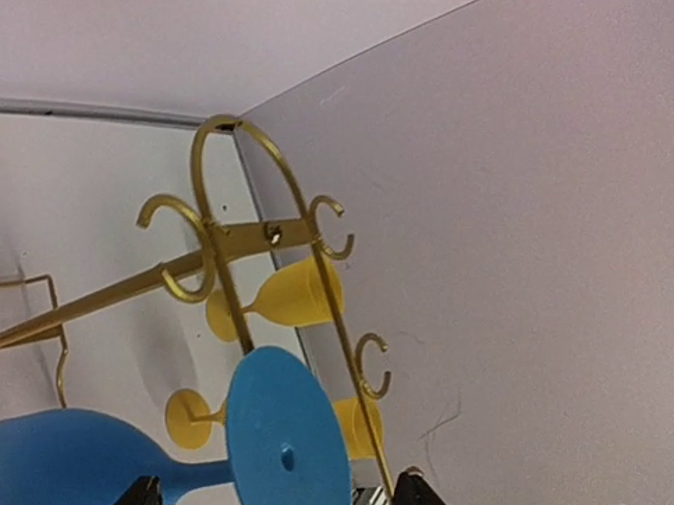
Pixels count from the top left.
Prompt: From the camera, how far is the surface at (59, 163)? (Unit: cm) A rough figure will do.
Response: From where the picture was taken, the surface at (59, 163) is about 46 cm away.

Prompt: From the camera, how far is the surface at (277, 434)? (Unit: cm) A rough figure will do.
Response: From where the picture was taken, the surface at (277, 434) is about 14 cm away.

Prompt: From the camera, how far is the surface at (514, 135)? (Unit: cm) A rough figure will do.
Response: From where the picture was taken, the surface at (514, 135) is about 66 cm away.

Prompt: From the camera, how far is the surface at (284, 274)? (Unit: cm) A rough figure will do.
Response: From where the picture was taken, the surface at (284, 274) is about 58 cm away.

